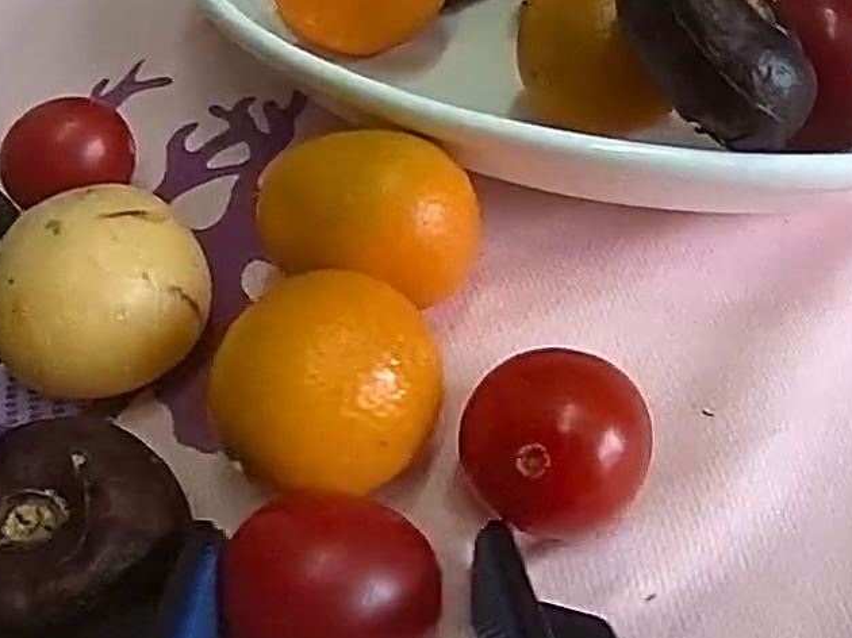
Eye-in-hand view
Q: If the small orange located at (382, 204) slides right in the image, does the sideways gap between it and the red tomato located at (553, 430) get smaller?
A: yes
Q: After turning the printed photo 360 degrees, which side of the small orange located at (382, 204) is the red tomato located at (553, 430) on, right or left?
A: right
